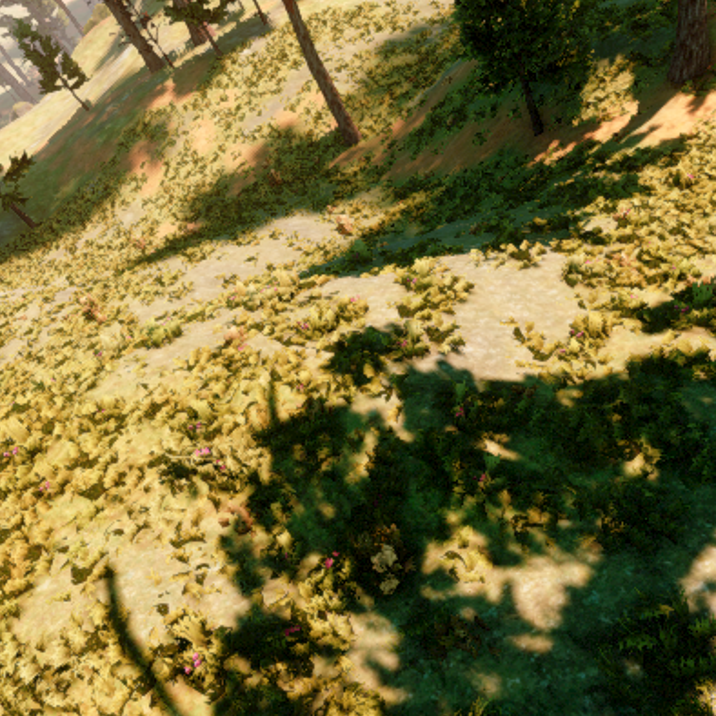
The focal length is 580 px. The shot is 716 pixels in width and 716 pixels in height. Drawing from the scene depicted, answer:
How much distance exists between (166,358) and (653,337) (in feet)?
23.8

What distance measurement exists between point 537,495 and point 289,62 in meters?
32.1

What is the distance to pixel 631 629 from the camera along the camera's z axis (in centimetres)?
500

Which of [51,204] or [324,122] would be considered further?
[51,204]

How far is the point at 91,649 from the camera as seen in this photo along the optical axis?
5.52 meters

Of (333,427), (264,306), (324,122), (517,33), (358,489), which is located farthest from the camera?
(324,122)

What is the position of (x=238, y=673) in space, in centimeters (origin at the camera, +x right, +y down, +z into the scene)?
(-111, 294, 516)

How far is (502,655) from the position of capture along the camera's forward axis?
4976 millimetres

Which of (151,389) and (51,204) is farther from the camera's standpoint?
(51,204)

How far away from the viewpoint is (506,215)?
14.7 m

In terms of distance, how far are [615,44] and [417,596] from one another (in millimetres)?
18183

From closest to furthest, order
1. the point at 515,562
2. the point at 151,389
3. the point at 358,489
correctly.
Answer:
the point at 515,562 < the point at 358,489 < the point at 151,389

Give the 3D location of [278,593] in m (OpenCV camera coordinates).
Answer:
(-0.84, 2.49, 5.91)

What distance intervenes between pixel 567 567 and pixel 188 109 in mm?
34170

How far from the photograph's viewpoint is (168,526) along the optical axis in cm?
662

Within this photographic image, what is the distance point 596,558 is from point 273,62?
3359 centimetres

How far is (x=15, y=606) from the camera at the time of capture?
6012 millimetres

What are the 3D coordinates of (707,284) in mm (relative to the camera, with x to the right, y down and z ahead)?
(5192, -1057, 9073)

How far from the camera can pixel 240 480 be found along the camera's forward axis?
6.92 meters

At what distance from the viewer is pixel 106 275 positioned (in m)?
26.0

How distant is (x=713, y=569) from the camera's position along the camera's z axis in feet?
18.4

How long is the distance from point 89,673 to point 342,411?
4007mm

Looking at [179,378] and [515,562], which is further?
[179,378]
